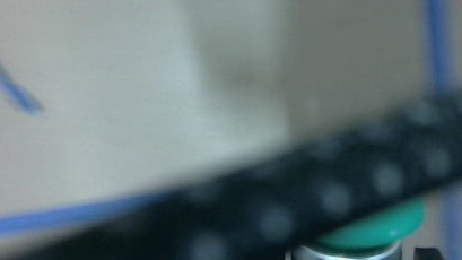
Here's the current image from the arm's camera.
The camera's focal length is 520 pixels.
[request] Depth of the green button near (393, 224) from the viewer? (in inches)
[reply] 4.9 inches
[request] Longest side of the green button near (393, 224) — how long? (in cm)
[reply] 2.4 centimetres
